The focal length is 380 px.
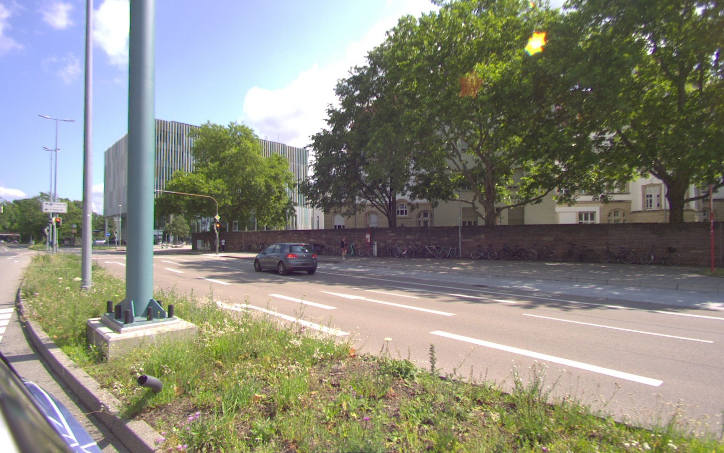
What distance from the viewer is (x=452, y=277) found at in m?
17.3

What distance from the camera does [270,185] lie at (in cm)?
4478

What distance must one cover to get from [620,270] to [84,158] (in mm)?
20648

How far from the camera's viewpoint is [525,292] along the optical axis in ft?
41.4

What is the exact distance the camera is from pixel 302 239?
1404 inches

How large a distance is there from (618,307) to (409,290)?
5714mm

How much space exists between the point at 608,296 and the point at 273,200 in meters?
43.8

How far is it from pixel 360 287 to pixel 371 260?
13.3m

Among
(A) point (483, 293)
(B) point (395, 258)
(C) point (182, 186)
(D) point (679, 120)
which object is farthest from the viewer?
(C) point (182, 186)

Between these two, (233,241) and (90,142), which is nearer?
(90,142)

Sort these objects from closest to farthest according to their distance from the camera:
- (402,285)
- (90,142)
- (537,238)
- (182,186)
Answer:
(90,142), (402,285), (537,238), (182,186)

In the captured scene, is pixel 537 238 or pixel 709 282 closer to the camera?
pixel 709 282

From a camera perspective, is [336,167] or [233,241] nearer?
[336,167]

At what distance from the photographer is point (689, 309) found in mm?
9187

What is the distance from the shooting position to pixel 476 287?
46.6 ft

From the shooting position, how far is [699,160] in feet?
49.0

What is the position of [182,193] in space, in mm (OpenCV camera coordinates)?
(-19947, -3531, 43063)

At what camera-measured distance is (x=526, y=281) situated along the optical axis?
15.5 metres

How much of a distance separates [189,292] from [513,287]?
436 inches

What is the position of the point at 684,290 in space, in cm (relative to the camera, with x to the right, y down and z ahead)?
(1053, 202, 1208)

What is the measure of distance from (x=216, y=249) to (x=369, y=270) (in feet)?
89.7

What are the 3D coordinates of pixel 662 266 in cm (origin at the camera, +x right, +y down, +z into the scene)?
(1564, 203, 1922)

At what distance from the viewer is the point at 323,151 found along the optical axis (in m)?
27.2
